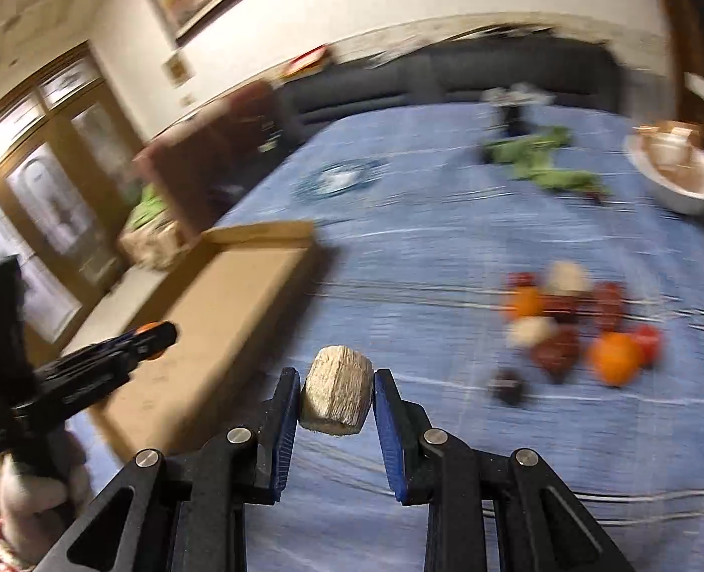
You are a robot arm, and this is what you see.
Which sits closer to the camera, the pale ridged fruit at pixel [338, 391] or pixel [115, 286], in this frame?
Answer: the pale ridged fruit at pixel [338, 391]
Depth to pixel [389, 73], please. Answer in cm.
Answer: about 112.0 centimeters
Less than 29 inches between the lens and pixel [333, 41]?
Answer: no
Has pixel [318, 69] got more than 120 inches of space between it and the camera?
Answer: no
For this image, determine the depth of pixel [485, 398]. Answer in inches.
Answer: about 7.2 inches
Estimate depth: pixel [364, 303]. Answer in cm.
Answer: about 27.5 centimeters
